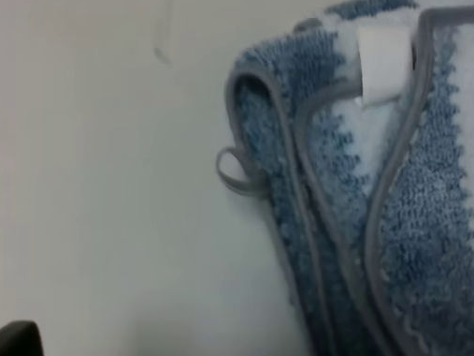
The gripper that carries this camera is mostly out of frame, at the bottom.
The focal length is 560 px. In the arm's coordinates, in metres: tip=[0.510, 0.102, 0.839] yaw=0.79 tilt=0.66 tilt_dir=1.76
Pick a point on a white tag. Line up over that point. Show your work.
White tag: pixel (382, 64)
Where the gripper would land: (153, 324)
Gap right in the picture ≈ 0.082 m
Gap up in the picture ≈ 0.104 m
Picture right, in the arm's axes = (cos(yaw), sin(yaw)) = (cos(0.79), sin(0.79)) = (0.704, 0.710)
Picture up, in the arm's axes = (-sin(yaw), cos(yaw)) = (-0.710, 0.704)
Move = gap right · picture right + gap up · picture up = 0.082 · (0.704, 0.710) + 0.104 · (-0.710, 0.704) = (-0.016, 0.131) m
Target = tip + move = (0.510, 0.102) + (-0.016, 0.131) = (0.494, 0.233) m
Distance to move = √((-0.016)² + 0.131²) = 0.132 m
Already lined up (within 0.02 m)? 0.132 ≥ 0.02, so no
